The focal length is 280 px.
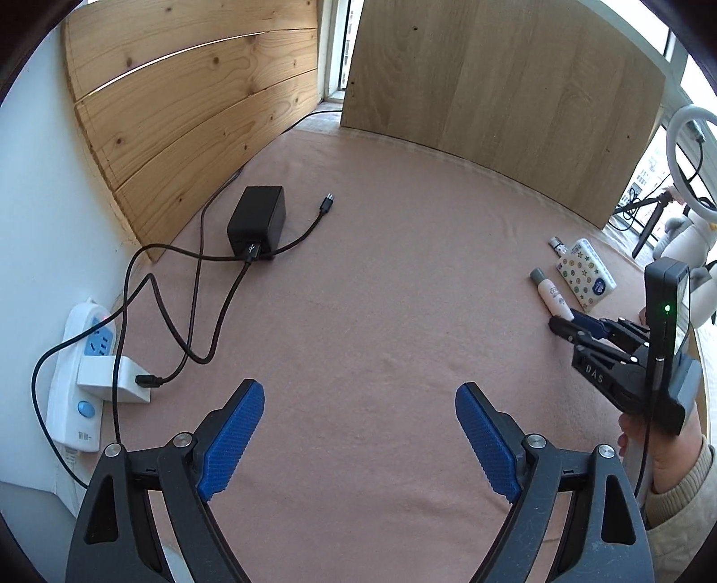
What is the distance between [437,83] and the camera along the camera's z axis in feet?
1.005

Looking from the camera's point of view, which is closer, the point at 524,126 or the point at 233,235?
the point at 233,235

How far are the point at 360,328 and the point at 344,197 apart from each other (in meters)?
0.159

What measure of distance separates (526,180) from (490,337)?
33.6 centimetres

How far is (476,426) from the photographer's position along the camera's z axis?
0.081 meters

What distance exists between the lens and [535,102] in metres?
0.274

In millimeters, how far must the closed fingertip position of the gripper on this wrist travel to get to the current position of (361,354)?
70

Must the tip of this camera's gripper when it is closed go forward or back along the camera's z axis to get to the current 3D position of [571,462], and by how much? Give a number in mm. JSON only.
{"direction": "back", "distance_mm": 78}

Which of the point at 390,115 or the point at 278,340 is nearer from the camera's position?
the point at 278,340

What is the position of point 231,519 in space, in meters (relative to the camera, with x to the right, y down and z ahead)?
(-0.085, 0.141, 0.127)

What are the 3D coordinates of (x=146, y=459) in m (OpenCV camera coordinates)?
(-0.063, 0.045, 0.053)

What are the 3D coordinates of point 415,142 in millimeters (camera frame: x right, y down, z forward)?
(91, -268, 392)

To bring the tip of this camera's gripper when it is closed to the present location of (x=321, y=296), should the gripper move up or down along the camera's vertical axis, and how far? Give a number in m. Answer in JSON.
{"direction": "up", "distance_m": 0.042}

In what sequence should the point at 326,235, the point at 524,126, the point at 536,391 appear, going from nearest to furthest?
the point at 536,391 < the point at 326,235 < the point at 524,126

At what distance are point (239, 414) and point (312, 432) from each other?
99 millimetres

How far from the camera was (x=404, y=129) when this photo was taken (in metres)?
0.379

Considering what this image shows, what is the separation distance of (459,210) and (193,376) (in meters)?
0.326

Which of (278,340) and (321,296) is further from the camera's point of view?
(321,296)

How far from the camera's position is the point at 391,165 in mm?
340

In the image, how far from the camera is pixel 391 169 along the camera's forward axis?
0.333 m

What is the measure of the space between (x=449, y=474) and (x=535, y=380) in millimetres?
115

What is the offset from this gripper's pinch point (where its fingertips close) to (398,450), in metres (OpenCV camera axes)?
(0.026, 0.063, 0.037)

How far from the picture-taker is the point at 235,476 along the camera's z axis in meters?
0.144

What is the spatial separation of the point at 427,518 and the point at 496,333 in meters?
0.163

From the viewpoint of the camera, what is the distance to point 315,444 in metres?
0.163

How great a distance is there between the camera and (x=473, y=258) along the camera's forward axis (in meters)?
0.265

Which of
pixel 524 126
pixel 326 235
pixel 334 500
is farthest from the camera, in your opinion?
pixel 524 126
